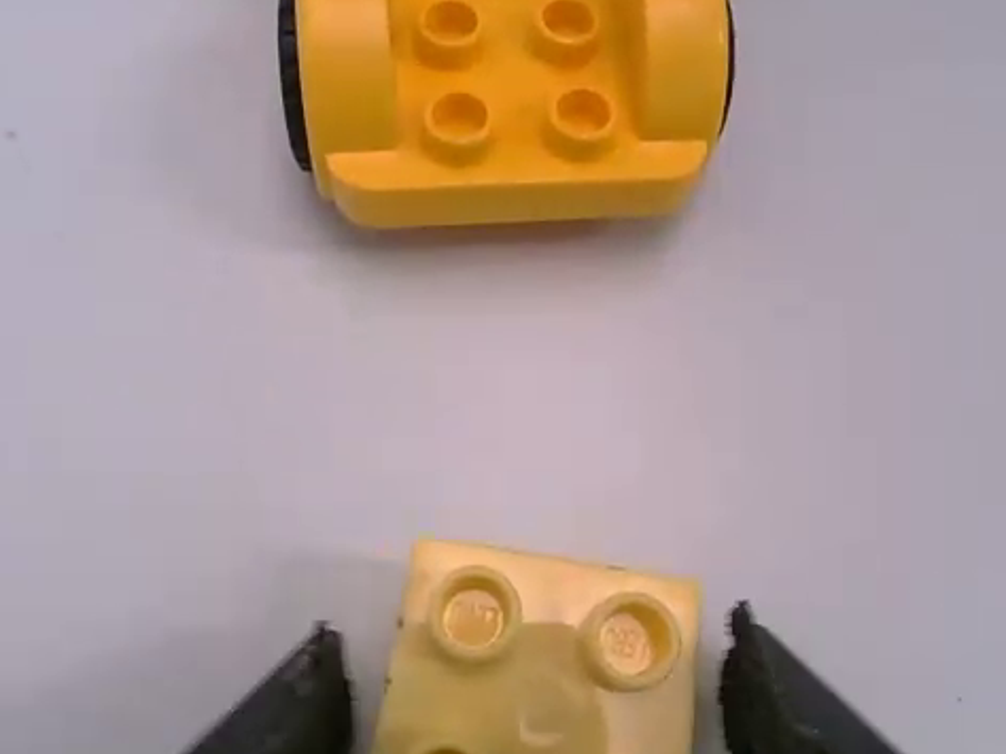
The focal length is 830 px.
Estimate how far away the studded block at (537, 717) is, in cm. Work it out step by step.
Real size ≈ 3.1 cm
Endpoints: (381, 708), (693, 726)
Size in the image = sqrt((693 - 381)^2 + (726 - 708)^2) = 313 px
Distance from the camera = focal length * real size / size in the image = 830 * 3.1 / 313 = 8.2 cm
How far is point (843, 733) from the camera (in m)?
0.069
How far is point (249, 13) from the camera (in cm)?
14.0
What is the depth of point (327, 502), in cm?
10.9
